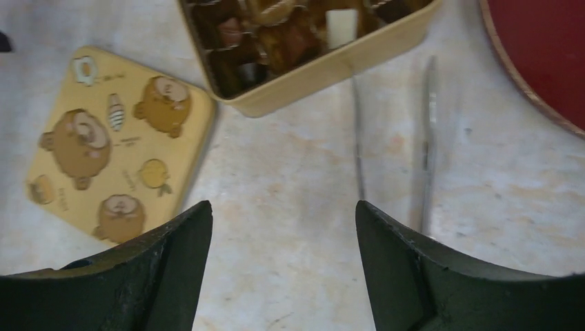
Measured from the camera, the spot at pixel (203, 222) is 5.1 inches away.
The distance from the camera to the spot at pixel (435, 186) is 9.6 inches.
The depth of the spot at pixel (490, 115) is 9.3 inches.
Of the spot at pixel (270, 301) and the spot at pixel (363, 54), the more distant from the viewpoint is the spot at pixel (270, 301).
The distance from the camera to the spot at pixel (17, 40) is 13.8 inches.
The distance between the lens and the spot at pixel (354, 203) is 10.1 inches.
